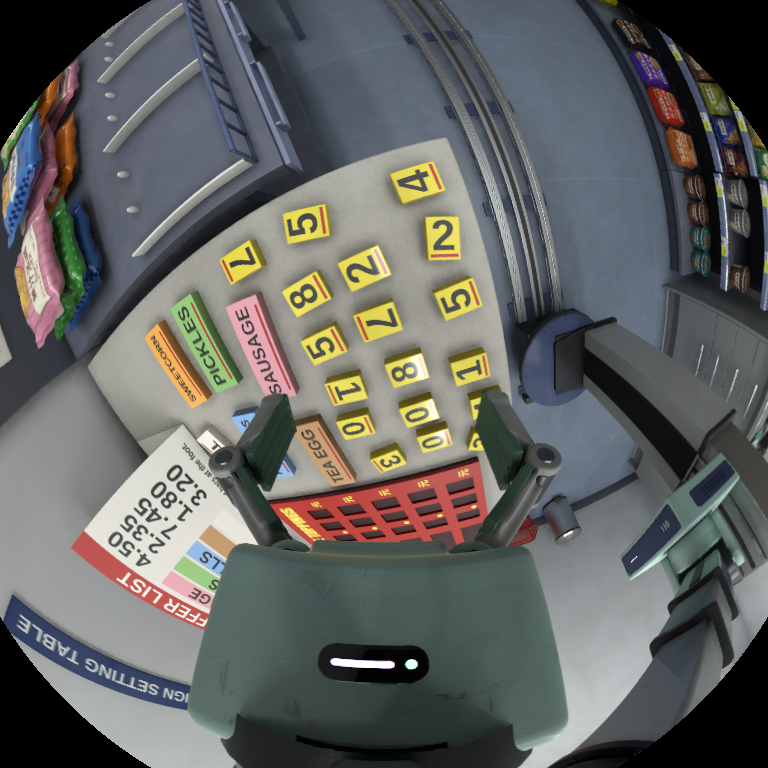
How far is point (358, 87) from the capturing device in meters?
0.592

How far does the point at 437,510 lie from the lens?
42.0 cm

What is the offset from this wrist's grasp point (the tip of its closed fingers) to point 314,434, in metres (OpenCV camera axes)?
(-0.086, 0.048, 0.186)

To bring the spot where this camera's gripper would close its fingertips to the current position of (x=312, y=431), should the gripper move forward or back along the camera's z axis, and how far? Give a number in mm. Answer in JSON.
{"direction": "forward", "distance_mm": 184}

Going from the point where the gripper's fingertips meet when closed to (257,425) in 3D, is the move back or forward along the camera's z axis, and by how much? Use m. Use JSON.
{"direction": "back", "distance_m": 0.029}

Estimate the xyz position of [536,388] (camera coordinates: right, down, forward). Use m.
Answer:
(0.636, 0.019, 1.008)

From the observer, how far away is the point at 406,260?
23.4 cm

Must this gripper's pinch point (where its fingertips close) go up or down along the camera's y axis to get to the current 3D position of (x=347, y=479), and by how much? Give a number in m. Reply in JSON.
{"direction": "down", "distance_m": 0.121}

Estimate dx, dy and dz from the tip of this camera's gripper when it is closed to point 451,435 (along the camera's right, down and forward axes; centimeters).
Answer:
(8.8, 5.3, 20.7)

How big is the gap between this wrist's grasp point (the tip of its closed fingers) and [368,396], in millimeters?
177

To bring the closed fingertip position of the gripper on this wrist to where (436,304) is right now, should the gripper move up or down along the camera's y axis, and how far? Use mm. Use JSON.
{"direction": "up", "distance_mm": 92}

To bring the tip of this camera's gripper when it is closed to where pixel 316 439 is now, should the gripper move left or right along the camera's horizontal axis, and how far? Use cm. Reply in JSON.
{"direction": "left", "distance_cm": 8.5}

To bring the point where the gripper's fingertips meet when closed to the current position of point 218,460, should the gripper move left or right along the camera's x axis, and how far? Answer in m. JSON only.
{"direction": "left", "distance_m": 0.063}

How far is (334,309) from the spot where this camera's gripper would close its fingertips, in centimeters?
15.9

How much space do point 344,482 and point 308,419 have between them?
0.115 meters

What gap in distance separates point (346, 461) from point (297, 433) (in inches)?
3.18

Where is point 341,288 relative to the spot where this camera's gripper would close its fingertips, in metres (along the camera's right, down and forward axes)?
(-0.041, -0.106, 0.112)

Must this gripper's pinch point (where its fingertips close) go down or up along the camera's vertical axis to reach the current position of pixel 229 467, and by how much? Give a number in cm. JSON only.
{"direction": "down", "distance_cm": 1.7}

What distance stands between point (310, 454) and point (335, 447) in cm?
3.7

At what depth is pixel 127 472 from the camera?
13.42 inches
